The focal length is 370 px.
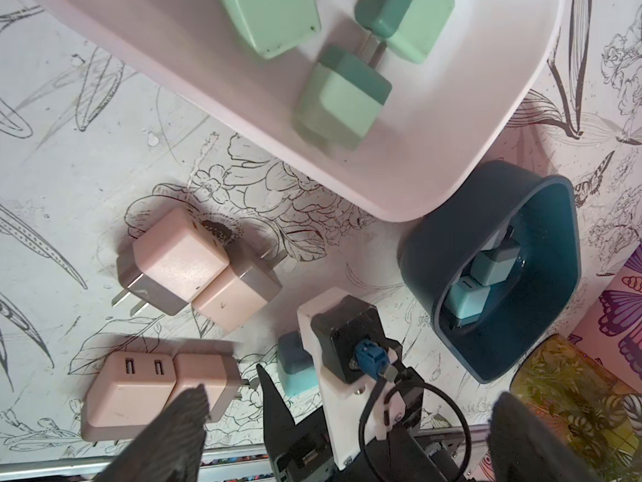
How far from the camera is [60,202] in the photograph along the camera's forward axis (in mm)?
194

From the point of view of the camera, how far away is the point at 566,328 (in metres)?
0.70

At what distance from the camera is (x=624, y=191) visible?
51.4 cm

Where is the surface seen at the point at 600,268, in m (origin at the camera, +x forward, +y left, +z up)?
(0.631, -0.505, -0.047)

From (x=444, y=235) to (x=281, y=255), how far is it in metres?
0.14

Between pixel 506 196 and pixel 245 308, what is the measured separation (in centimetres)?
21.3

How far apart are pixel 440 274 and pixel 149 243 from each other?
0.21m

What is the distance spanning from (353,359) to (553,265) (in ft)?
1.14

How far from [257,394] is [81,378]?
0.14 m

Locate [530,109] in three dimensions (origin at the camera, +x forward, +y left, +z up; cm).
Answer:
(32.1, -19.6, 11.5)

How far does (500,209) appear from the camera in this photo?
0.918ft

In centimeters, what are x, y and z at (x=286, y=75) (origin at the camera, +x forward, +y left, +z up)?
(20.5, 1.9, 8.9)

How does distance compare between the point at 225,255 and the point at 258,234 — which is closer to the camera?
the point at 225,255

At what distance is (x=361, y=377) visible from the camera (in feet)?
0.72

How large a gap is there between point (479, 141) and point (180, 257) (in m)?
0.19

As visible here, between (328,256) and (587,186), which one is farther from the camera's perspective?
(587,186)

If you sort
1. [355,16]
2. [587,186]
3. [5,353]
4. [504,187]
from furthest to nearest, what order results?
[587,186] > [504,187] > [5,353] > [355,16]

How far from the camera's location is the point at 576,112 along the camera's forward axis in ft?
1.18

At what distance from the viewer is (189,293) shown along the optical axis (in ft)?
0.73

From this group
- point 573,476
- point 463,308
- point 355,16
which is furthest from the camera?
point 463,308

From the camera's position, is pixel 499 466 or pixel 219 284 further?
pixel 219 284

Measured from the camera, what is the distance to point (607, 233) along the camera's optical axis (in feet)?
1.86

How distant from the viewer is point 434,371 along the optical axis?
50.4 centimetres
